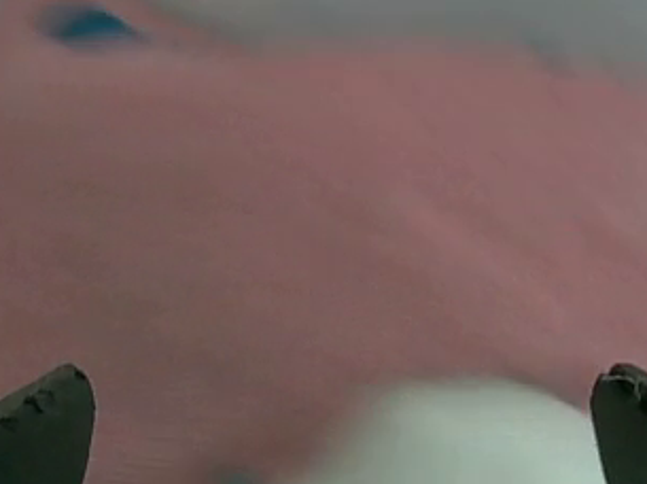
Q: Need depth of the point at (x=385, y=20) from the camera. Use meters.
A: 0.47 meters
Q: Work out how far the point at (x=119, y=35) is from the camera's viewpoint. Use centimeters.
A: 50 centimeters
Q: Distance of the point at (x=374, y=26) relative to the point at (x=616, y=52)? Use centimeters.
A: 14 centimeters
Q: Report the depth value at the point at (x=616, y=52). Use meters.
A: 0.43 meters
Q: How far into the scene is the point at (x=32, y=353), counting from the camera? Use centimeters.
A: 38 centimeters
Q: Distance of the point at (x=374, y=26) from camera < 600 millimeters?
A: yes
